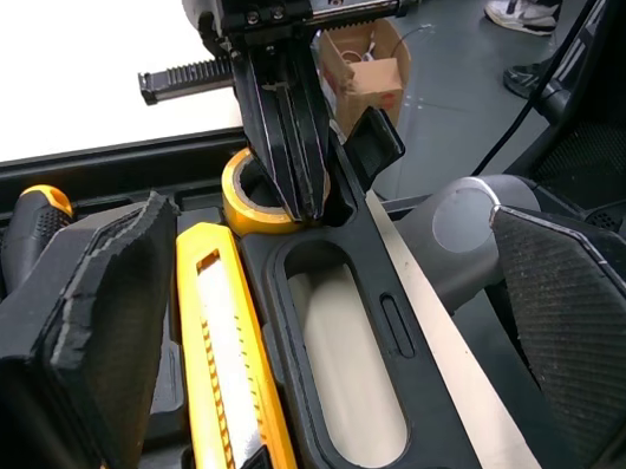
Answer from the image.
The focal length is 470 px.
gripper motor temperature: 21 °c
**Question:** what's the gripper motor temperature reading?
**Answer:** the gripper motor is at 21 °c.

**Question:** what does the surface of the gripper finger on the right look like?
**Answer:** it's dark and covered in fine ridges.

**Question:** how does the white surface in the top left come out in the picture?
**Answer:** it's very bright and looks washed out, with hardly any detail.

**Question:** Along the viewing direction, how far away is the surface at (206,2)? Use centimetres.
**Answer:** 18.8 centimetres.

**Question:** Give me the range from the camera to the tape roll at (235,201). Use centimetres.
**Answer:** 19.7 centimetres.

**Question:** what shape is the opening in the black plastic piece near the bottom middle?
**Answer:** it's a long oval with rounded ends.

